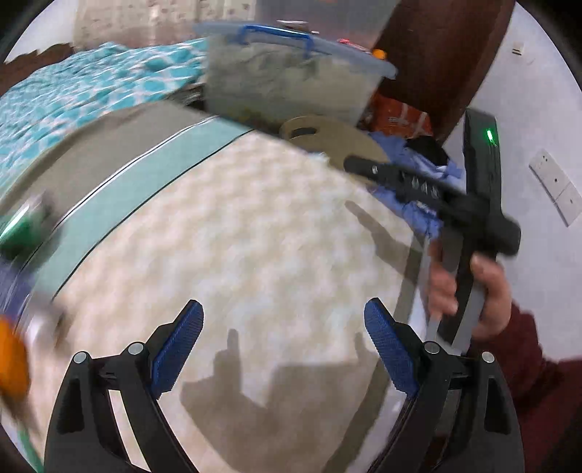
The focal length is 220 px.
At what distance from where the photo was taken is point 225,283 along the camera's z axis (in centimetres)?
17.5

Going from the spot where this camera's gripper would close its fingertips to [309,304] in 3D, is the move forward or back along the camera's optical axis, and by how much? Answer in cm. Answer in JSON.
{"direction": "forward", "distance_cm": 5.0}

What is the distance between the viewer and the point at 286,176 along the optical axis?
0.26m

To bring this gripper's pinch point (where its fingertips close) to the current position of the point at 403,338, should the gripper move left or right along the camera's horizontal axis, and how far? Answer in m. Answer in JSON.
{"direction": "right", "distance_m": 0.046}

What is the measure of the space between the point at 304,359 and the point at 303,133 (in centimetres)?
43.4

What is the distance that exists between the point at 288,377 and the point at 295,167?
0.778 ft

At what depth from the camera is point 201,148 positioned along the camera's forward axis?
271 millimetres

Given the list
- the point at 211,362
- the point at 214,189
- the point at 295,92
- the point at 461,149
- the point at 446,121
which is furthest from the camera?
the point at 446,121

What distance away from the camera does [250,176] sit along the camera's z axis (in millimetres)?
252

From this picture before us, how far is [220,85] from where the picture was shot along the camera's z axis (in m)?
0.43

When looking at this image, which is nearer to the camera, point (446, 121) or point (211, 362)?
point (211, 362)

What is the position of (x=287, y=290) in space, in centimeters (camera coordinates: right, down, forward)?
(0.1, 3.8, 18.4)

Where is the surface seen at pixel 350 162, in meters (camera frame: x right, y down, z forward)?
(0.063, -0.080, 0.199)

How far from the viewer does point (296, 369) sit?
0.487ft

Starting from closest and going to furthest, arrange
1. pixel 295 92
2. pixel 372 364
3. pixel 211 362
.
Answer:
pixel 211 362
pixel 372 364
pixel 295 92

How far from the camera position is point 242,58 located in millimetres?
361

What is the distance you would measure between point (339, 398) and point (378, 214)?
21.3 cm

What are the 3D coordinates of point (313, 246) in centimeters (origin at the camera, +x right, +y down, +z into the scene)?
(2.7, 0.2, 21.5)

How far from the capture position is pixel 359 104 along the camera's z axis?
1.297 ft

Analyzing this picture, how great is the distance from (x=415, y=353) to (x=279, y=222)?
0.18 metres

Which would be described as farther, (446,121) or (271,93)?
(446,121)

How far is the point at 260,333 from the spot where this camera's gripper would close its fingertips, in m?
0.05

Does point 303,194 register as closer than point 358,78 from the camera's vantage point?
Yes

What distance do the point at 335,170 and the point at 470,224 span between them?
0.20 meters

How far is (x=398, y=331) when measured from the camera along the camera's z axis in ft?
0.26

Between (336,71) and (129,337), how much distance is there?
0.52 m

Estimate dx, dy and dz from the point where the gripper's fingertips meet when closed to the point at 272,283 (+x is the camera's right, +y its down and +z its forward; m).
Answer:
(-0.010, -0.003, 0.054)
